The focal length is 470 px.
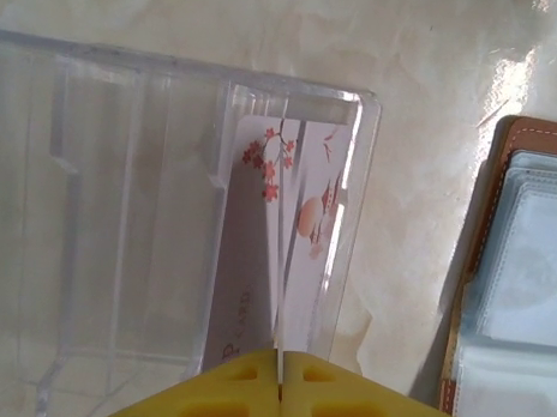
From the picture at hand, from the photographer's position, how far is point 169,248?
0.164 metres

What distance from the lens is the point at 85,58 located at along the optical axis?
147 mm

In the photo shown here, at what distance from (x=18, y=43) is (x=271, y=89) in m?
0.080

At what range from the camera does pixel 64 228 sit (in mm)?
159

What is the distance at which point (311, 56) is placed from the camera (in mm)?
152

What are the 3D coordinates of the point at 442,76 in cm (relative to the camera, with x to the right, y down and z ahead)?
(5.5, -4.4, 15.7)

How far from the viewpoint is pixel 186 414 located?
70 millimetres

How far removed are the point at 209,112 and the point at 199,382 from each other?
0.321 feet

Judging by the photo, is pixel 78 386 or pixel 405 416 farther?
pixel 78 386

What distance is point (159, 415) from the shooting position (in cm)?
6.7

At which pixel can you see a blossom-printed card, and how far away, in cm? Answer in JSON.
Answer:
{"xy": [317, 212], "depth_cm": 14.3}

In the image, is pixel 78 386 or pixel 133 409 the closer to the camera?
pixel 133 409

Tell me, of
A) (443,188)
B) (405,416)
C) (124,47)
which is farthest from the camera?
(443,188)

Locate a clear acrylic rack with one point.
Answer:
[119,212]

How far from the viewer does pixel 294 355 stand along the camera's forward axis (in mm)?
88

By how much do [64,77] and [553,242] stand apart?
171 millimetres

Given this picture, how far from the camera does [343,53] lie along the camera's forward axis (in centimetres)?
15.3

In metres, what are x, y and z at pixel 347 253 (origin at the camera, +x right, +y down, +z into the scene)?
(0.025, 0.016, 0.171)

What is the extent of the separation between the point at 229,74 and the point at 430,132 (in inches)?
2.78
